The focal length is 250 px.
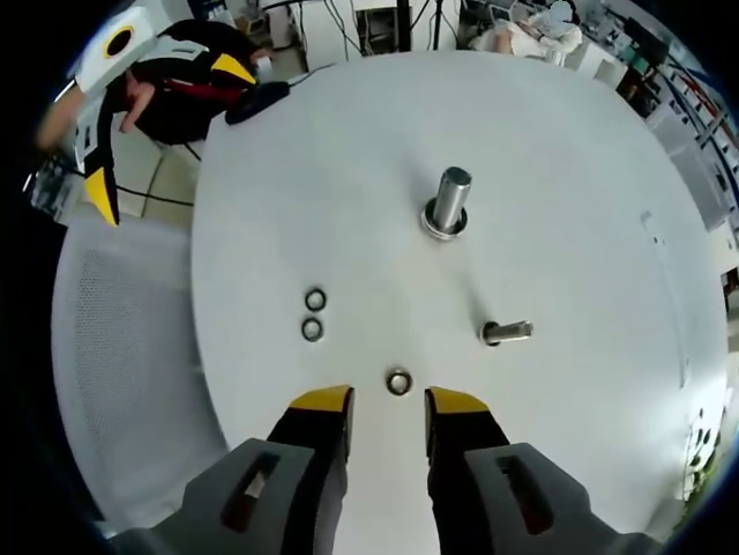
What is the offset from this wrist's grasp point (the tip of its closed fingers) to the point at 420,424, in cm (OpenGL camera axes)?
(2.8, -4.3, -3.3)

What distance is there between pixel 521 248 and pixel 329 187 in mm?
185

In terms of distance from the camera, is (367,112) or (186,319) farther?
(367,112)

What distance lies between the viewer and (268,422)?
0.543 ft

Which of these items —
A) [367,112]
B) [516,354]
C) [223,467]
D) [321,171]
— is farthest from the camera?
[367,112]

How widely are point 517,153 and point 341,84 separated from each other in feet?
0.87

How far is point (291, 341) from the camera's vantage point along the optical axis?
18.3 centimetres

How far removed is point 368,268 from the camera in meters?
0.19

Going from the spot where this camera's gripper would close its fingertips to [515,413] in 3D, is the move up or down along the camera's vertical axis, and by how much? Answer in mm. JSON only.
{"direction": "down", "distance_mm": 42}

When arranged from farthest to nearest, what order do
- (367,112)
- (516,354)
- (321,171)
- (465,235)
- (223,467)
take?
(367,112) > (321,171) > (465,235) > (516,354) > (223,467)

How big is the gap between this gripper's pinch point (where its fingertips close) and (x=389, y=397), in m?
0.05

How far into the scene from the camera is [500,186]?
207mm

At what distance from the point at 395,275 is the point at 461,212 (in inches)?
2.89

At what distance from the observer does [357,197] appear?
0.21 metres

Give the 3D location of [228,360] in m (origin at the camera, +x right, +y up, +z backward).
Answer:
(-0.134, -0.069, -0.182)

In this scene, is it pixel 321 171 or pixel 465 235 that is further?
pixel 321 171

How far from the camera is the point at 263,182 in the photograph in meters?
0.23

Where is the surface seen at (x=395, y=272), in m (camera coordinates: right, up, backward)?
(0.013, 0.009, -0.191)

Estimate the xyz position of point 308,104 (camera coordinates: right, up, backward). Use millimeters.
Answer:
(-96, 248, -265)

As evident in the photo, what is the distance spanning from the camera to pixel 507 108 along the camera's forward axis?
244 millimetres

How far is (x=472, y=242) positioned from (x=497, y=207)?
48 millimetres

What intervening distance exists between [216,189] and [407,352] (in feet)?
0.93

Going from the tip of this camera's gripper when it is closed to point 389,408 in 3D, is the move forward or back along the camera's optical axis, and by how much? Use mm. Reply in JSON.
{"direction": "forward", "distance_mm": 39}

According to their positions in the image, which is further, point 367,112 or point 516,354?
point 367,112

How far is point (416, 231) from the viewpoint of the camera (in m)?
0.20

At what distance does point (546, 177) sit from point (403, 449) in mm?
302

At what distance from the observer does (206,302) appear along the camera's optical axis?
0.651ft
